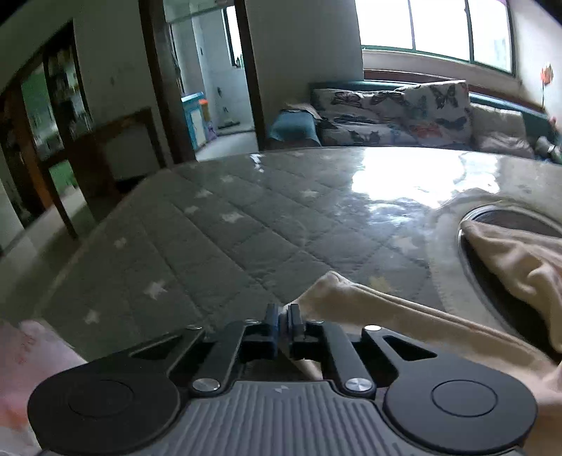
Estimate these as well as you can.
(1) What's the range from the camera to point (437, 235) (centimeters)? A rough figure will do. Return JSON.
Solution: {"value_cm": 25}
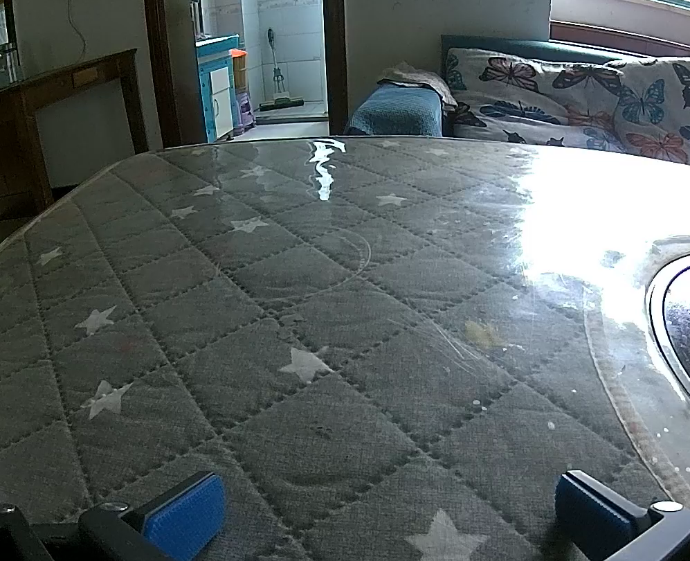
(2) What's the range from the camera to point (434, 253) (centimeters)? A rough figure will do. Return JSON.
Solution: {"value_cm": 31}
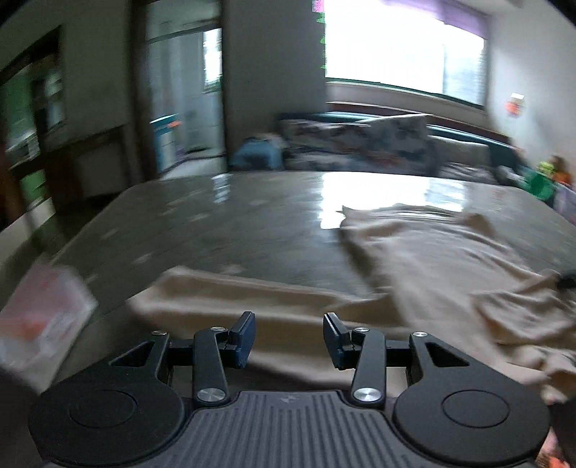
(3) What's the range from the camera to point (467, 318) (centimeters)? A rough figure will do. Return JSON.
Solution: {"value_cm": 22}
